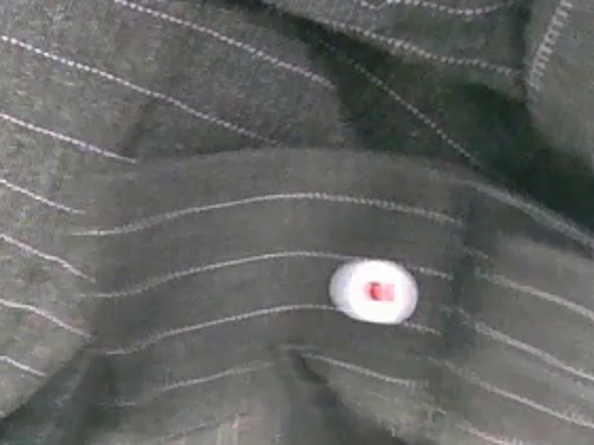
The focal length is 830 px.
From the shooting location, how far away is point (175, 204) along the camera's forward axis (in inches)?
5.19

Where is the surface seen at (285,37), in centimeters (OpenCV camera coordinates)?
(-0.2, -2.8, 12.6)

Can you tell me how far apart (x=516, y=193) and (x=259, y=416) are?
62 millimetres

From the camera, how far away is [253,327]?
143mm

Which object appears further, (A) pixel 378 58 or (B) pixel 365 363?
(B) pixel 365 363

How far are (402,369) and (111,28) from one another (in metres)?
0.08

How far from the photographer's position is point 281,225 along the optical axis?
0.436 ft

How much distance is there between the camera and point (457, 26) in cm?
11.9

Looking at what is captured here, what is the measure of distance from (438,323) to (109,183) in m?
0.06

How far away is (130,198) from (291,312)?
1.32 inches

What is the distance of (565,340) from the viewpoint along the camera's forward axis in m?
0.14

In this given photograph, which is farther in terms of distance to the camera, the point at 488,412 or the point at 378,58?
the point at 488,412

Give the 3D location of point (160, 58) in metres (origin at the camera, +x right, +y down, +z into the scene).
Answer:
(-0.021, -0.025, 0.127)

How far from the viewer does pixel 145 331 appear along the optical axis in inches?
5.57

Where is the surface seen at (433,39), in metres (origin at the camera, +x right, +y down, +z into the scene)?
(0.018, -0.026, 0.121)

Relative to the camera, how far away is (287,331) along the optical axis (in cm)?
14.4

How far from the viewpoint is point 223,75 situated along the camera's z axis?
0.423 feet

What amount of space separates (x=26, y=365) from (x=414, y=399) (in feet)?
0.24

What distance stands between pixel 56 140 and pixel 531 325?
0.08m

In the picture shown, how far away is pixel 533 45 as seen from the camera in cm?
11.7
